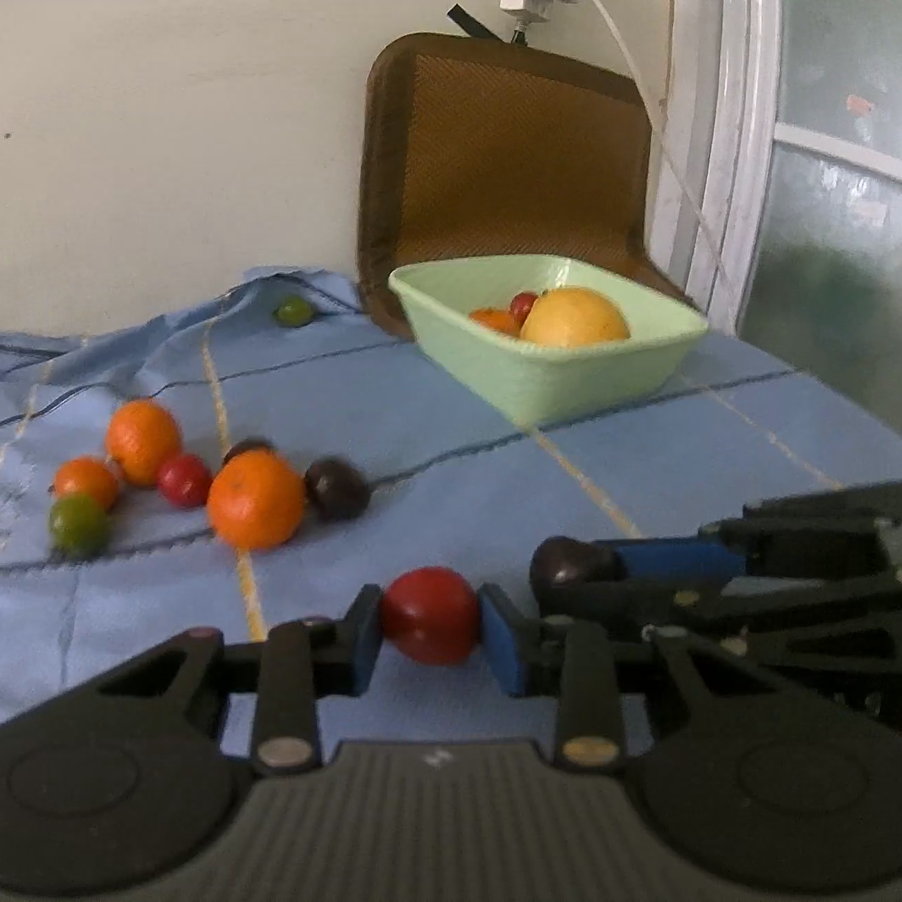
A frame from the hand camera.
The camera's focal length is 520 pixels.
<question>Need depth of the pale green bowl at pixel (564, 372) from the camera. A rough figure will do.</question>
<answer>The pale green bowl at pixel (564, 372) has a depth from the camera of 10 inches.</answer>
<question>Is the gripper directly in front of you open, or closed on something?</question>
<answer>It is closed on a small round red object.</answer>
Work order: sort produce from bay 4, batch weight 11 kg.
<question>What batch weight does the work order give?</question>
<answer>The work order gives a batch weight of 11 kg.</answer>
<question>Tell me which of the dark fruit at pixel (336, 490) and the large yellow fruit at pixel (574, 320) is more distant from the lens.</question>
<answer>Between the dark fruit at pixel (336, 490) and the large yellow fruit at pixel (574, 320), the greater distance from the camera belongs to the large yellow fruit.</answer>
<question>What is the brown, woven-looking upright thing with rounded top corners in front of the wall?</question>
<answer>It looks like the backrest of a chair.</answer>
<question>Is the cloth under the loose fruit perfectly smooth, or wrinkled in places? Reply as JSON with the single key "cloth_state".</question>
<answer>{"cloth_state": "wrinkled in places"}</answer>
